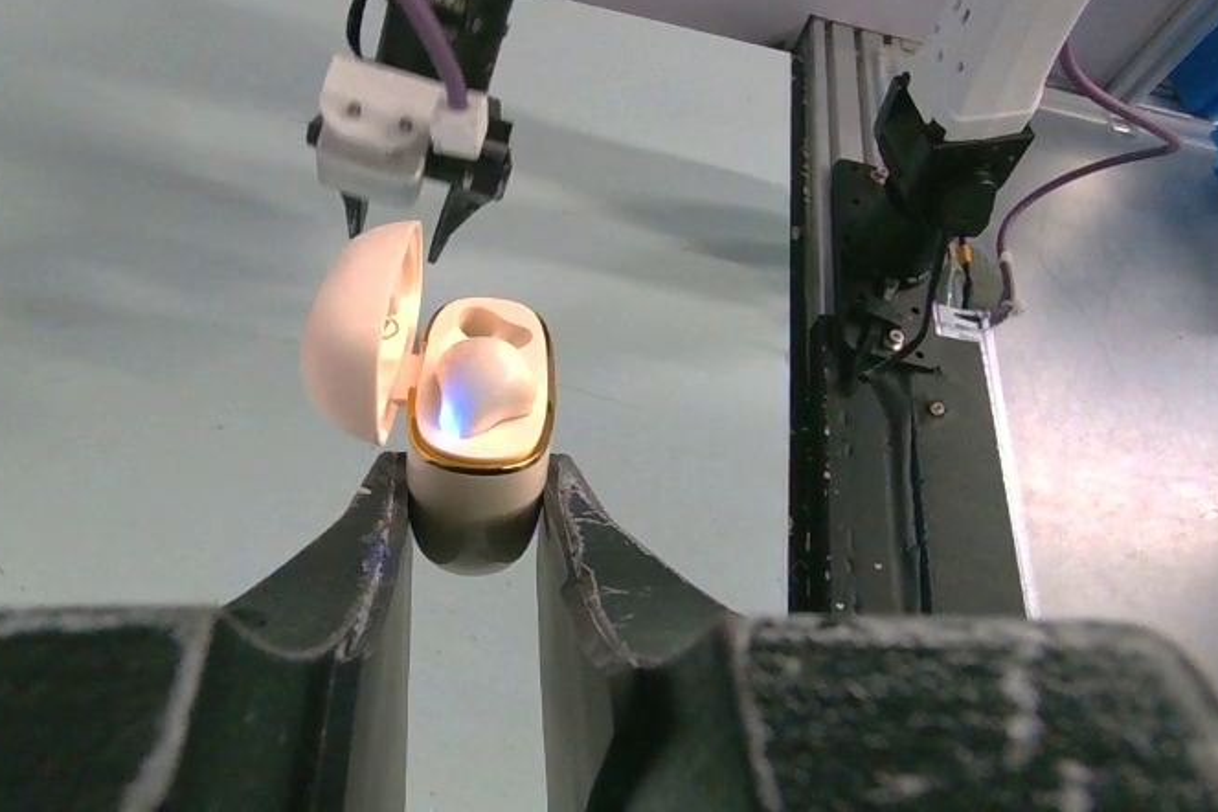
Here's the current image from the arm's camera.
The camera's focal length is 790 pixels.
Report the depth value at the pale earbud near (485, 381).
[1] 325mm
[2] 196mm
[3] 118mm
Answer: [3]
How much jaw opening does the pale earbud near (485, 381) require?
[1] 33mm
[2] 15mm
Answer: [2]
What's the 3D distance the pale earbud near (485, 381) to the charging case near (366, 351)? [millimeters]
Answer: 18mm
Work out how far the charging case near (366, 351) is from the camera's viewpoint.
[1] 117mm
[2] 55mm
Answer: [1]
